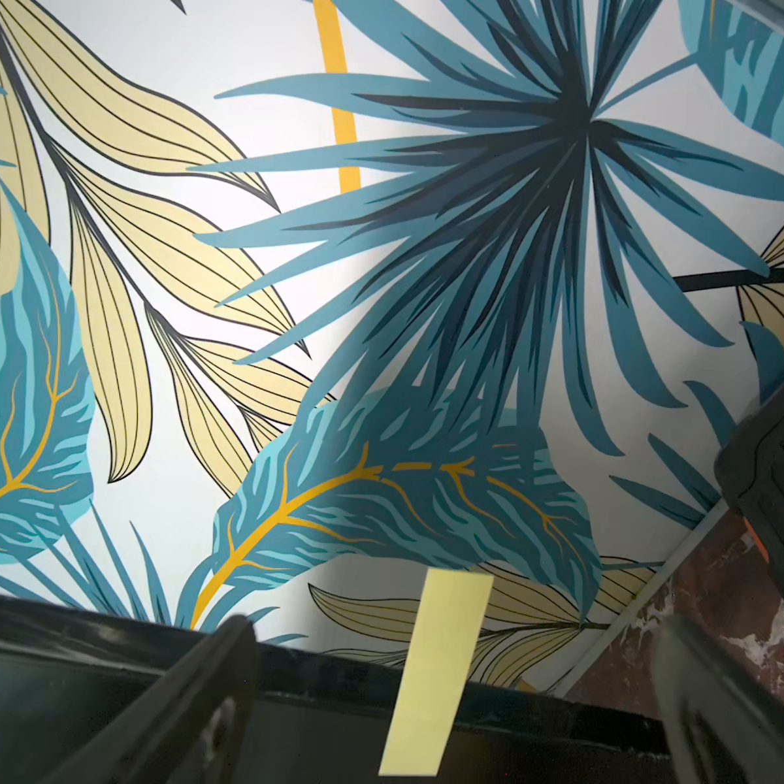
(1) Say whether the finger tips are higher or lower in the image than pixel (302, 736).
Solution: Higher
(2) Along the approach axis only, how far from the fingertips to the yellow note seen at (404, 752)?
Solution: 1.5 cm
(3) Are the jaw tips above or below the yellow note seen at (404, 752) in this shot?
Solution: Above
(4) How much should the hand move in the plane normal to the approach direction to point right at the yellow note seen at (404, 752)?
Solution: Left 1.6 cm and down 7.4 cm
